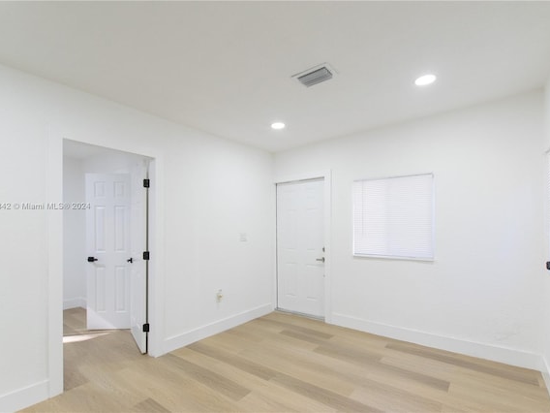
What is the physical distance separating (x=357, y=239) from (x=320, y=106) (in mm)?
1873

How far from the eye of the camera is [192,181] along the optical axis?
3.62m

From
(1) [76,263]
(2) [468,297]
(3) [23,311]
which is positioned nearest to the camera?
(3) [23,311]

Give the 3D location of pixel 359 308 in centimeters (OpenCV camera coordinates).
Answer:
(114, 137, 384)

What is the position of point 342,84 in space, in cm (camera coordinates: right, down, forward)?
(60, -109, 255)

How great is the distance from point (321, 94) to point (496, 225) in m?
2.21

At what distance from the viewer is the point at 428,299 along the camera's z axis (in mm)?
3300

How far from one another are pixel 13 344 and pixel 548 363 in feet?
14.3

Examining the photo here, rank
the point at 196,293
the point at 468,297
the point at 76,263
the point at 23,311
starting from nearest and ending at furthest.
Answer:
the point at 23,311 < the point at 468,297 < the point at 196,293 < the point at 76,263

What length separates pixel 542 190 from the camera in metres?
2.65

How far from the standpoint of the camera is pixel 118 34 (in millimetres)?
1855

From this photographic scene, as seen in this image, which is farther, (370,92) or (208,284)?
(208,284)

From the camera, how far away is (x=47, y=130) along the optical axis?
2.42 meters

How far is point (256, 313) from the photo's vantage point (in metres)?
4.47

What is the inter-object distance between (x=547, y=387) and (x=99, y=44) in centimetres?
438

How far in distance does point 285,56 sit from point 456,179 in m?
2.34

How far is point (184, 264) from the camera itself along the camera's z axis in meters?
3.48

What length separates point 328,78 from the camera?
2397 mm

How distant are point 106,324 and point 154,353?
1.38 metres

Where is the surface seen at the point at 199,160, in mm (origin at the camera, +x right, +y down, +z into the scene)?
(-977, -600, 3732)

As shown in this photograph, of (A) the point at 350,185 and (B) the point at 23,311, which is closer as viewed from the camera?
(B) the point at 23,311

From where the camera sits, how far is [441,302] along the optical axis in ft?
10.5

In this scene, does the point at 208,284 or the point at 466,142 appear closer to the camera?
the point at 466,142
